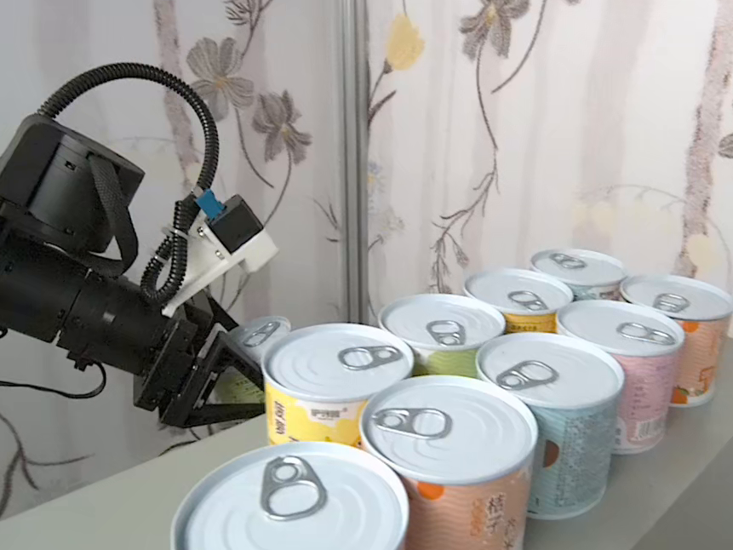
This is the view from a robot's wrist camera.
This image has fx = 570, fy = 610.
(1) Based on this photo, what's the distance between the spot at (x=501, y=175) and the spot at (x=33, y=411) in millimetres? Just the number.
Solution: 671
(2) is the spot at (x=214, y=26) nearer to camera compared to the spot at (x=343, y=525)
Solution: no
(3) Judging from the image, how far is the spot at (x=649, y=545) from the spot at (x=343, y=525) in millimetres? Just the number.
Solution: 174
